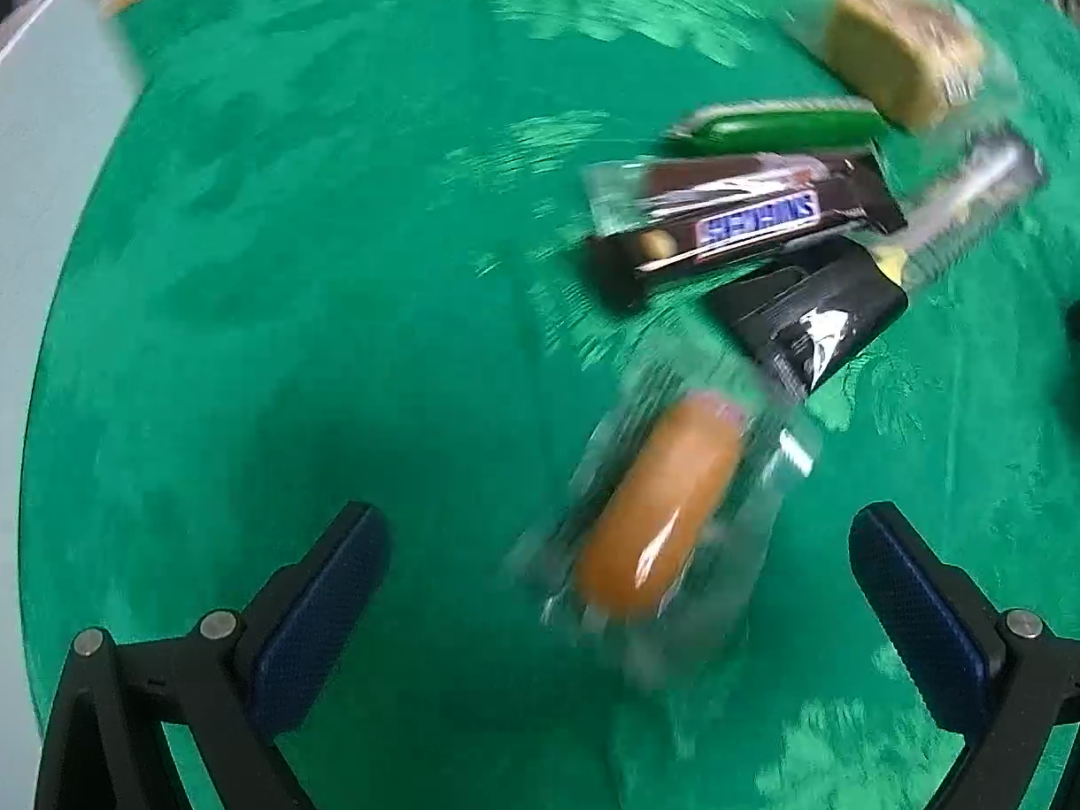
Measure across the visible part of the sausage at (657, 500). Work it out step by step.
True span: about 2.3 cm
Edge pixels: (622, 479), (701, 528)
Span in the image = sqrt((701 - 622)^2 + (528 - 479)^2) = 93 px
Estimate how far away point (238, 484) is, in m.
0.132
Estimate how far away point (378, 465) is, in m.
0.140
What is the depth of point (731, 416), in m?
0.145
